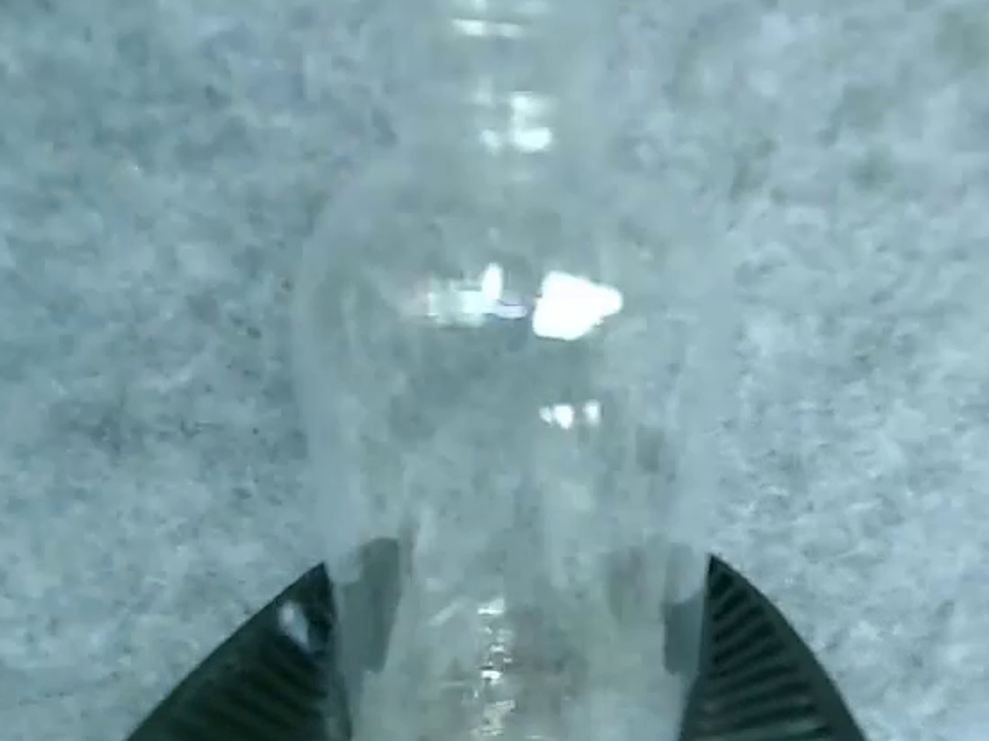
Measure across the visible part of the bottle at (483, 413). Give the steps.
True size ≈ 5.9 cm
Edges: (307, 413), (717, 413)
Size in pixels = 717 - 307 = 410 px
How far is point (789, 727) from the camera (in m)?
0.09
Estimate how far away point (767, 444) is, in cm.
11.7
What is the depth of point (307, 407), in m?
0.12
